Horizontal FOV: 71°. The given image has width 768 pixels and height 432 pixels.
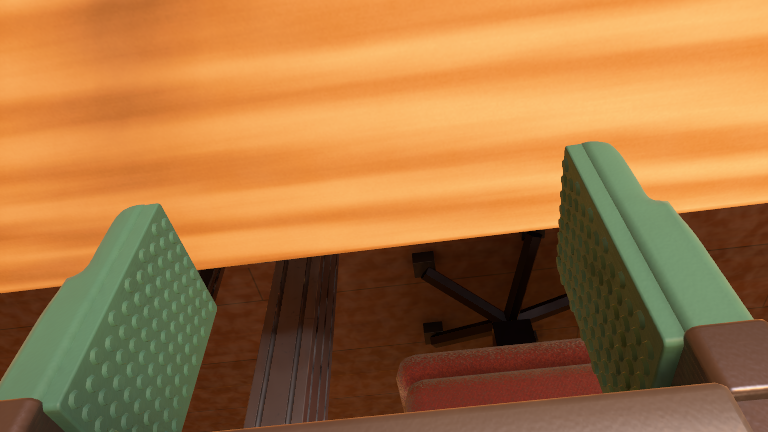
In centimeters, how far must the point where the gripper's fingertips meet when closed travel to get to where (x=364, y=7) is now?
22.9

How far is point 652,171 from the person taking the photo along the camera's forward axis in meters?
0.400

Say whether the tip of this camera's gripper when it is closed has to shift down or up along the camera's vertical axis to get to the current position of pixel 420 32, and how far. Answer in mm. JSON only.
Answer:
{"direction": "up", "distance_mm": 118}

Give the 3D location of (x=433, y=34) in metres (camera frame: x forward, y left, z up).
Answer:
(0.331, -0.031, 0.112)

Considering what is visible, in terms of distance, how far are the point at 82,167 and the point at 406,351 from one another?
4.872ft

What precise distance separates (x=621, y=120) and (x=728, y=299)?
1.065 feet

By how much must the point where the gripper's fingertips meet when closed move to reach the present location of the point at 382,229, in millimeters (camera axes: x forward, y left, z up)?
(302, -2, -6)

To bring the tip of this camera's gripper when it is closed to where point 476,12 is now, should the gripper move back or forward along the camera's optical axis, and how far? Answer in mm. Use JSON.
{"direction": "forward", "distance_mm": 191}

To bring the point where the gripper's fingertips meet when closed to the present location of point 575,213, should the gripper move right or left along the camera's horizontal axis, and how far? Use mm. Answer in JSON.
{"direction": "right", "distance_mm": 44}

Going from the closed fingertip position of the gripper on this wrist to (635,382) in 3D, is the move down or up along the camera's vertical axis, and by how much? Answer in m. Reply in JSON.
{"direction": "down", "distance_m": 0.022}

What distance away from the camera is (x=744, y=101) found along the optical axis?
364 millimetres

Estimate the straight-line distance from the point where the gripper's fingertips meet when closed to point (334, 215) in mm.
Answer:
294

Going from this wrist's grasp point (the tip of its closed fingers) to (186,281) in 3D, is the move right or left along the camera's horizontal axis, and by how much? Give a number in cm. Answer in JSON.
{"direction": "left", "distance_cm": 4.4}

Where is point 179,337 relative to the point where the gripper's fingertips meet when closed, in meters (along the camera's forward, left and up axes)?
(-0.008, 0.044, -0.023)

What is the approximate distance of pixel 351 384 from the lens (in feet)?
6.176

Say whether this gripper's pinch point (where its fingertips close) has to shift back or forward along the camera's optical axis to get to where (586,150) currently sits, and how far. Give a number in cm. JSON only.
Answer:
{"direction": "back", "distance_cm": 2.0}

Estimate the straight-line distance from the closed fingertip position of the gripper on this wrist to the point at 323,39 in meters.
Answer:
0.233

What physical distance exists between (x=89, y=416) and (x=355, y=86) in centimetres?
29.0

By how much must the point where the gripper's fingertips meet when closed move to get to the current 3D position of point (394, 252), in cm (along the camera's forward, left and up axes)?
(134.2, -3.2, -9.6)

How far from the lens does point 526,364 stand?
41.62 inches
